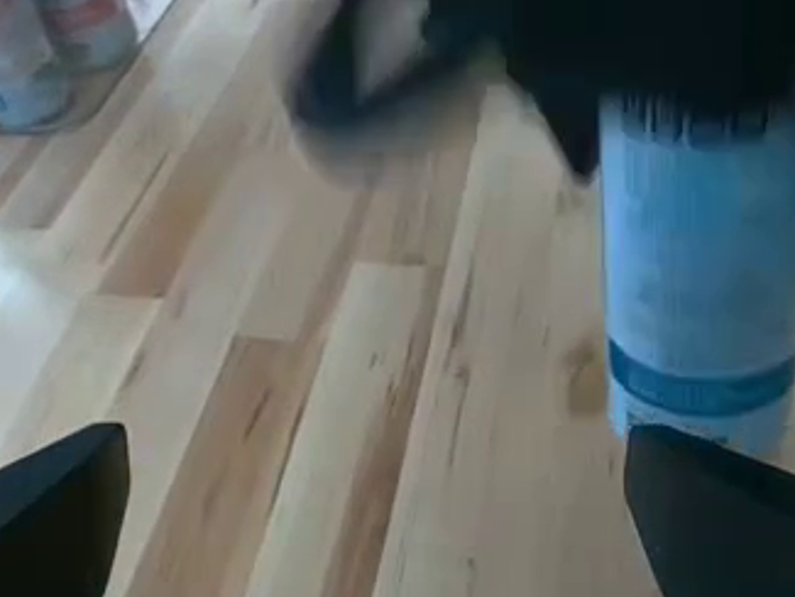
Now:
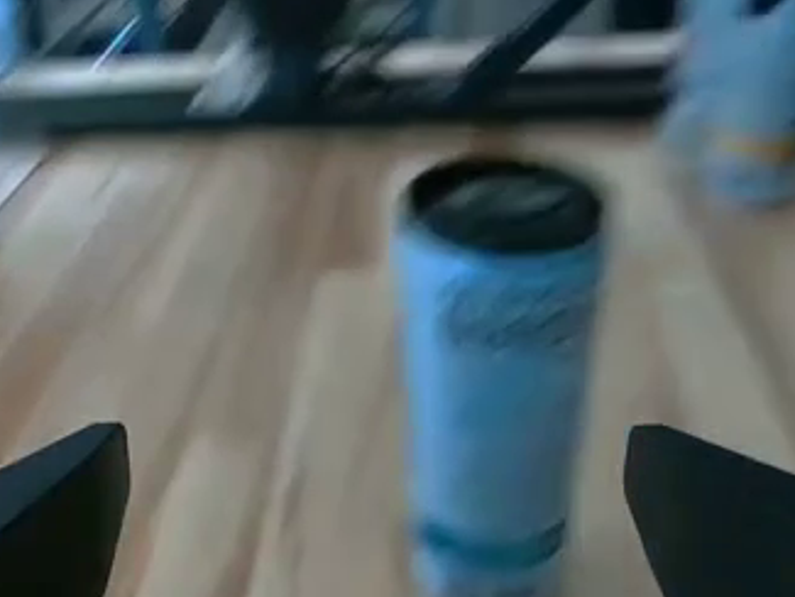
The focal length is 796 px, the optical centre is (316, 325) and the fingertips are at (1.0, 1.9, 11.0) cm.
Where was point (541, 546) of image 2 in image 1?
[764, 387]
